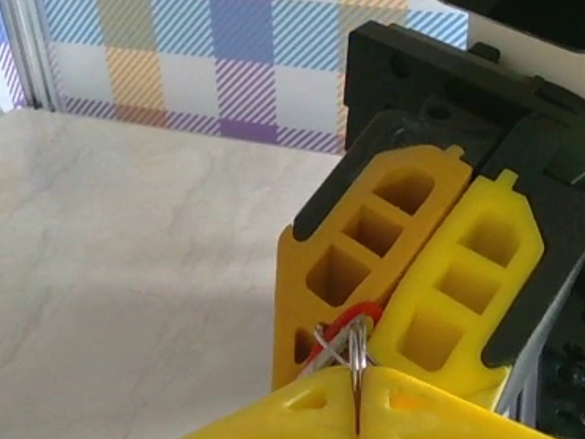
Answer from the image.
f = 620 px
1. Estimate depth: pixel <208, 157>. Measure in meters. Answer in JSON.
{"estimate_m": 0.761}
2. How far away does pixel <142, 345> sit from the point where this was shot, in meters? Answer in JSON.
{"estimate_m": 0.503}
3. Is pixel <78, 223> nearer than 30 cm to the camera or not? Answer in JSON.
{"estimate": false}
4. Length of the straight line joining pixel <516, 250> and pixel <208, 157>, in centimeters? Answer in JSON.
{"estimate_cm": 66.4}
